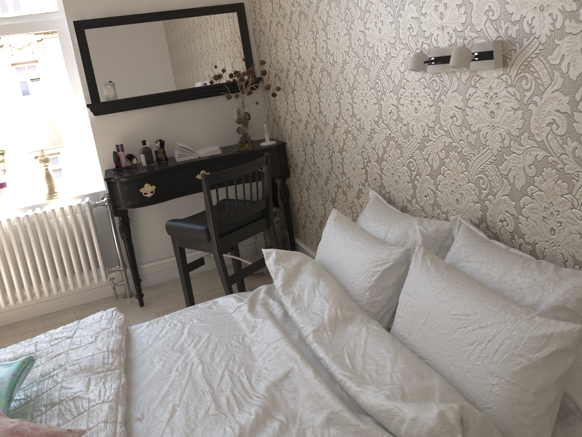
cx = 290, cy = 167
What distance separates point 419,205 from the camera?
183cm

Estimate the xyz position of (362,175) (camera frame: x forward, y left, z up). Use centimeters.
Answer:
(223, -32, -3)

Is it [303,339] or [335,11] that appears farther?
[335,11]

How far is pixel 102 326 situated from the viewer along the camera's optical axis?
1.64m

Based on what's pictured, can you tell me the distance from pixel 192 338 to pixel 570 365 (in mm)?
1086

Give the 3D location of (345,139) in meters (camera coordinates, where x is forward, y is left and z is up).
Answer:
(2.31, -0.25, 0.13)

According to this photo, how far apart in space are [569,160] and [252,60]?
2.48 m

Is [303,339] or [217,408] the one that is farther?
[303,339]

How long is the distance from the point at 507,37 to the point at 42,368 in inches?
62.5

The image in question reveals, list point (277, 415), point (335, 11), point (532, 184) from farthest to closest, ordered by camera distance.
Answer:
point (335, 11)
point (532, 184)
point (277, 415)

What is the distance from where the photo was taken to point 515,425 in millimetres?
982

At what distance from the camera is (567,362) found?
0.97m

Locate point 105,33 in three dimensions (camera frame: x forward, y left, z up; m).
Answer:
(3.06, 1.13, 0.82)

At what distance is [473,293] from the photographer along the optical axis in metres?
1.17

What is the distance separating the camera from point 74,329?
167cm

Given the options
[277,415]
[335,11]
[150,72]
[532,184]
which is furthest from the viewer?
[150,72]

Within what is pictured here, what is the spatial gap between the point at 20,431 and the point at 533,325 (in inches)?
42.5

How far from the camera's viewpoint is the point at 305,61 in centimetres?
258

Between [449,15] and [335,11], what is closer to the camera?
[449,15]

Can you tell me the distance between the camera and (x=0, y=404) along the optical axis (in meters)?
1.20

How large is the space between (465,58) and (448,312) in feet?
2.10

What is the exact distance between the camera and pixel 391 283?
5.01 feet

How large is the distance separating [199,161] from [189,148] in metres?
0.13
